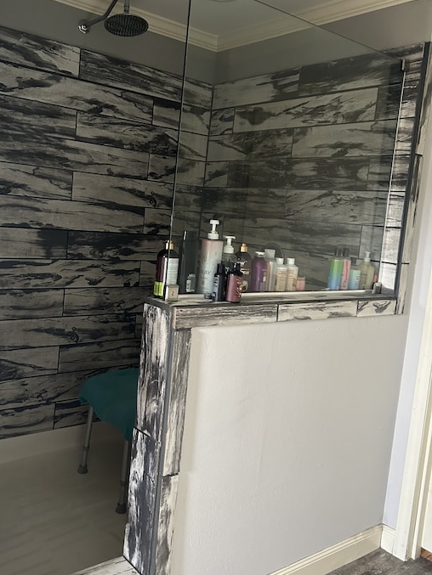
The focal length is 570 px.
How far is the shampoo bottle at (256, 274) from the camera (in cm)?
186.4
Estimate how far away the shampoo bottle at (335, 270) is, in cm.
215.6
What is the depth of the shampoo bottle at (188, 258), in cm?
166.3
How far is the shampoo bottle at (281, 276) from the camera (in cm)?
194.7
